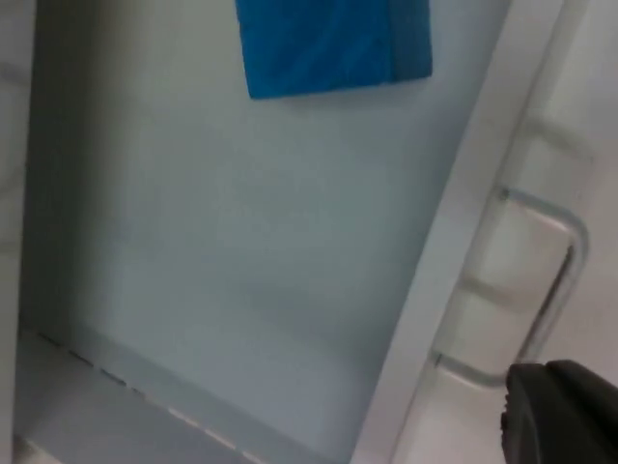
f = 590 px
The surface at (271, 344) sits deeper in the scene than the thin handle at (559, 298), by 8.8 centimetres.
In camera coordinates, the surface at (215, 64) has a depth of 27.3 centimetres.
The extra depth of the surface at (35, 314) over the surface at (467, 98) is 15.8 centimetres.
